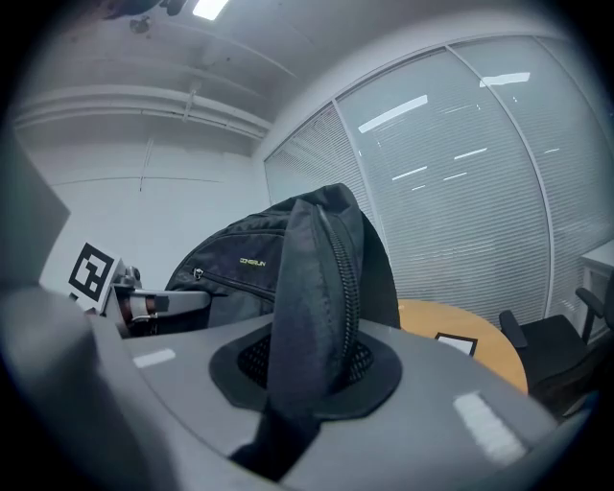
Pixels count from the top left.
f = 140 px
(1) Which is closer to where the photo was taken from, the spot at pixel (377, 213) or the spot at pixel (290, 288)? Reply in plain English.
Solution: For the spot at pixel (377, 213) versus the spot at pixel (290, 288), closer to the camera is the spot at pixel (290, 288).
(2) Which of the two, the spot at pixel (232, 202) or the spot at pixel (246, 152), is further from the camera? Reply in plain English.
Solution: Checking the spot at pixel (232, 202) against the spot at pixel (246, 152), the farther from the camera turns out to be the spot at pixel (246, 152).
(3) How far does the spot at pixel (310, 312) lie from the point of view of this shot? Reply in plain English.
Solution: The distance from the camera to the spot at pixel (310, 312) is 3.0 inches.
(4) Which one is closer up, the spot at pixel (413, 267) or the spot at pixel (220, 151)? Reply in plain English.
Solution: From the camera's viewpoint, the closer of the spot at pixel (413, 267) and the spot at pixel (220, 151) is the spot at pixel (413, 267).
